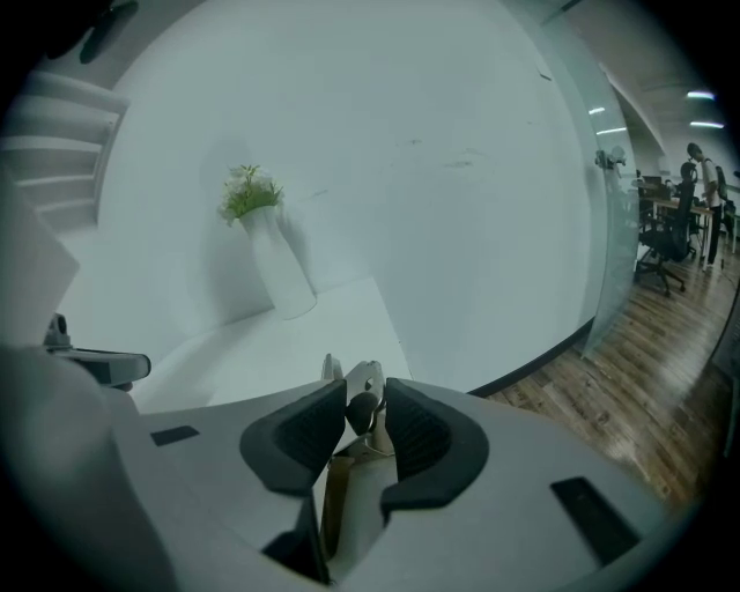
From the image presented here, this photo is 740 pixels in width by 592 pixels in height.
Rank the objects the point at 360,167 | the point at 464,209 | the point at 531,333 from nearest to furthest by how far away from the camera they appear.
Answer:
the point at 360,167 < the point at 464,209 < the point at 531,333

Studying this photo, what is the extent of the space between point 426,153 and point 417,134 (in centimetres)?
5.4

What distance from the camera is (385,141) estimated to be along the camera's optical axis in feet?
1.151

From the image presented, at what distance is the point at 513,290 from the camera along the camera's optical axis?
1.637ft

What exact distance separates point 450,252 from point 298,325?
1.381 ft

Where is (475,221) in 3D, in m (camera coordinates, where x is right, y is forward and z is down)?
(0.293, 0.425, -0.199)

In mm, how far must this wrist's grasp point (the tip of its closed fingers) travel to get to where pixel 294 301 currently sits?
282

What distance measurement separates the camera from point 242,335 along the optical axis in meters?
0.367

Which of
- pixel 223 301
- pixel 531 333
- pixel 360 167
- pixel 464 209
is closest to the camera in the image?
pixel 360 167

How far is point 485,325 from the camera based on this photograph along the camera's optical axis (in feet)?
1.735

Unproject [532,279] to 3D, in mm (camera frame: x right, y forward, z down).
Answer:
(575, 490, -48)

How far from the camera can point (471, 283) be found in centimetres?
48.3

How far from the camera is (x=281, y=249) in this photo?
32.0 centimetres

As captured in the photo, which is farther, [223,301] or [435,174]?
[223,301]

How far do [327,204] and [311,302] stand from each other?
242 millimetres

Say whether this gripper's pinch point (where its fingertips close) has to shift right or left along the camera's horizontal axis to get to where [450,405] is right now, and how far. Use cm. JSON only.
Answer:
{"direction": "right", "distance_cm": 4.3}

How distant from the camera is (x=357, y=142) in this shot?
349mm

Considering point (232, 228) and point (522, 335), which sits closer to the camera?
point (232, 228)

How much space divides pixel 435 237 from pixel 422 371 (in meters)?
0.446

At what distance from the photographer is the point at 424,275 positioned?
46.8cm

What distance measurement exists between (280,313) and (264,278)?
0.086m

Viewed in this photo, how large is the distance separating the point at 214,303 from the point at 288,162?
19.09 inches

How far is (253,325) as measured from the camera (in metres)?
0.405

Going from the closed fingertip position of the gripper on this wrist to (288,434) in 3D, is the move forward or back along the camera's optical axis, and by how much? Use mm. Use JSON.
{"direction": "back", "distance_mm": 54}

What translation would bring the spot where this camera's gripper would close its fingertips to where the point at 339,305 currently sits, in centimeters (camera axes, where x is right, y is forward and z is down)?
(-5.9, 25.6, -2.5)

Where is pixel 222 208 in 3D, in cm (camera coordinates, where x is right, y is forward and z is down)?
(-27.7, 24.9, -15.7)

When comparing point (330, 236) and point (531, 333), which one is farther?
point (531, 333)
